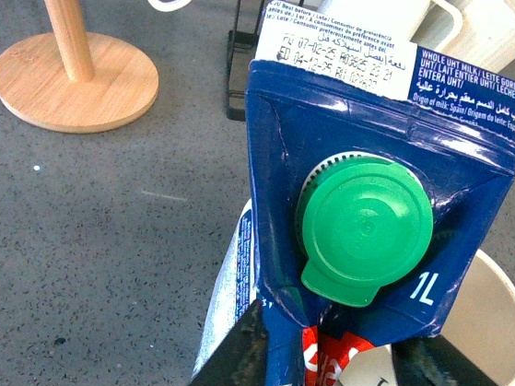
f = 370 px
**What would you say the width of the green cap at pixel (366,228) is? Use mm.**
28 millimeters or so.

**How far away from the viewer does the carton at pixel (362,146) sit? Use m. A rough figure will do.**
Roughly 0.08 meters.

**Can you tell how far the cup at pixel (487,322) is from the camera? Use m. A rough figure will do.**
Its depth is about 0.22 meters.

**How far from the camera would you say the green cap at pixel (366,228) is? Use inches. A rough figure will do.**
About 3 inches from the camera.

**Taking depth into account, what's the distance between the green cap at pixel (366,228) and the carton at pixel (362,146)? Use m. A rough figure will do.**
Somewhere around 0.02 meters.

